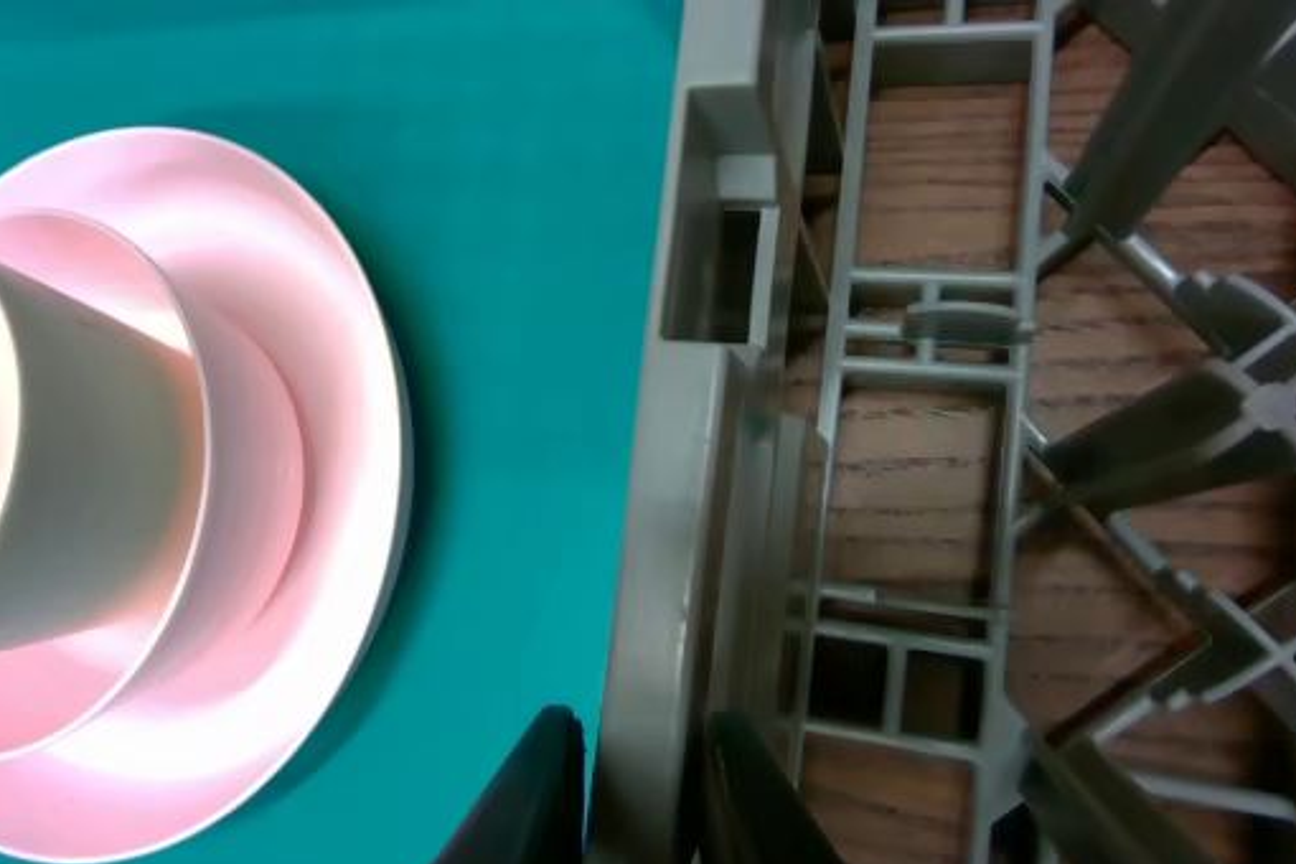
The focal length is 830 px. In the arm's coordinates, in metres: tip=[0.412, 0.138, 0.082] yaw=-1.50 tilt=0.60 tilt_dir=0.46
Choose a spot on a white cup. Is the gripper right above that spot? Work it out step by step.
White cup: at (13, 410)
Spot straight below the gripper: (634, 756)
Offset right in the picture ≈ -0.095 m
Offset up in the picture ≈ 0.045 m
Picture right, in the arm's axes = (cos(yaw), sin(yaw)) = (cos(-1.50), sin(-1.50)) = (0.071, -0.997)
Picture up, in the arm's axes = (-sin(yaw), cos(yaw)) = (0.997, 0.071)
Move = offset right * picture right + offset up * picture up = -0.095 * (0.071, -0.997) + 0.045 * (0.997, 0.071) = (0.038, 0.098) m
Target = tip + move = (0.412, 0.138) + (0.038, 0.098) = (0.450, 0.236) m
Length of the move = sqrt(0.038^2 + 0.098^2) = 0.105 m
Lined up (within 0.02 m)? 0.105 >= 0.02, so no
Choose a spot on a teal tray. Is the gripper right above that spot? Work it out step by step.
Teal tray: at (458, 115)
Spot straight below the gripper: (634, 756)
Offset right in the picture ≈ -0.073 m
Offset up in the picture ≈ 0.140 m
Picture right, in the arm's axes = (cos(yaw), sin(yaw)) = (cos(-1.50), sin(-1.50)) = (0.071, -0.997)
Picture up, in the arm's axes = (-sin(yaw), cos(yaw)) = (0.997, 0.071)
Move = offset right * picture right + offset up * picture up = -0.073 * (0.071, -0.997) + 0.140 * (0.997, 0.071) = (0.134, 0.083) m
Target = tip + move = (0.412, 0.138) + (0.134, 0.083) = (0.546, 0.221) m
Length of the move = sqrt(0.134^2 + 0.083^2) = 0.158 m
Lined up (within 0.02 m)? 0.158 >= 0.02, so no
